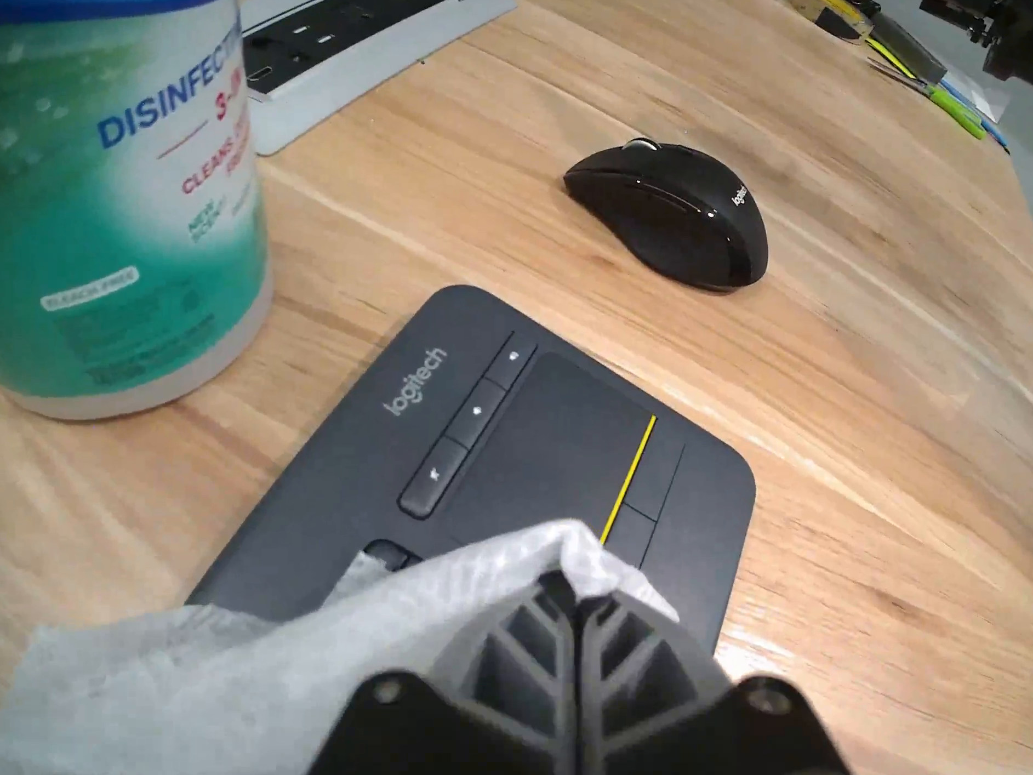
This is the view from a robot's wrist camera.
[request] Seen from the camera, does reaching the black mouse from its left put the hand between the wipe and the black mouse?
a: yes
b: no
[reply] a
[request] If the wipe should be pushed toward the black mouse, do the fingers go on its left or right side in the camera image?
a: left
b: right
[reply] a
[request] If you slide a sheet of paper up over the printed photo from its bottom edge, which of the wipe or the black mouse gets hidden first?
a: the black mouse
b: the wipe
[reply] b
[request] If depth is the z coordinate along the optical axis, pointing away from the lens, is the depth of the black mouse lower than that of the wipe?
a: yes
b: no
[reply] b
